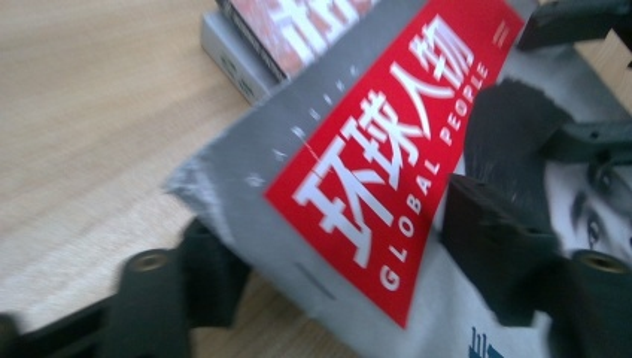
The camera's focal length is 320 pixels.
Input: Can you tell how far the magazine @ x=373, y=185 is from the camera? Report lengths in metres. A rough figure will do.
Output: 0.10m from the camera.
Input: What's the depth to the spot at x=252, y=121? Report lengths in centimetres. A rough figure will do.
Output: Its depth is about 9cm.
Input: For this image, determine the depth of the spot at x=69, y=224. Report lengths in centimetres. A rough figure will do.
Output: Estimated at 10cm.
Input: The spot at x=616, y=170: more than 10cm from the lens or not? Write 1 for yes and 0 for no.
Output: 1
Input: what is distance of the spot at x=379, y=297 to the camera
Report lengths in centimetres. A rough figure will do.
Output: It's roughly 9cm from the lens.
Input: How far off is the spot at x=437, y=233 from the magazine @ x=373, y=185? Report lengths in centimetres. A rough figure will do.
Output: Roughly 3cm.
